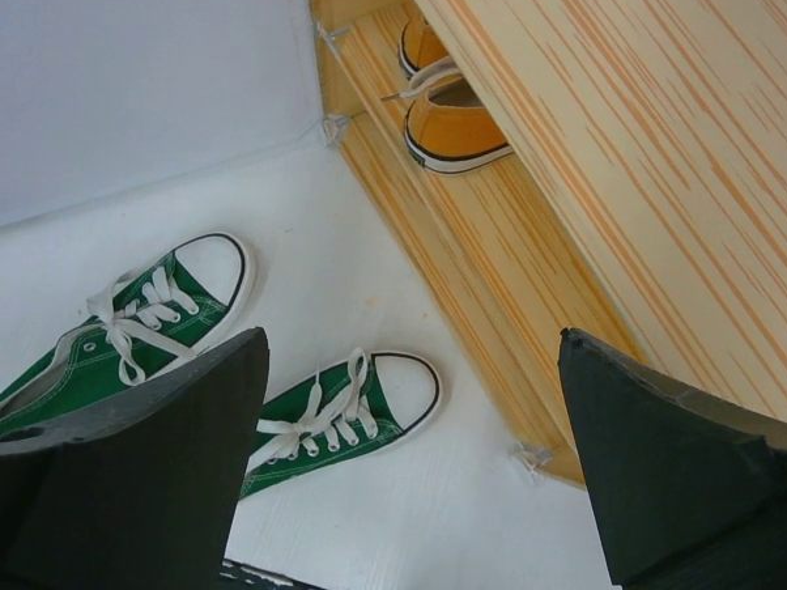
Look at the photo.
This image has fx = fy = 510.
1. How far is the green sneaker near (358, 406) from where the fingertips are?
0.317 m
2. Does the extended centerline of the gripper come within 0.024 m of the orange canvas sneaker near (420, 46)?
No
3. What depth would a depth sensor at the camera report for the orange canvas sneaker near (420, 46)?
0.365 m
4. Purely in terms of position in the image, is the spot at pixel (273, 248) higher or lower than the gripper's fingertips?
Higher
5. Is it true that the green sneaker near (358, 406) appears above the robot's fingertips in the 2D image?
No
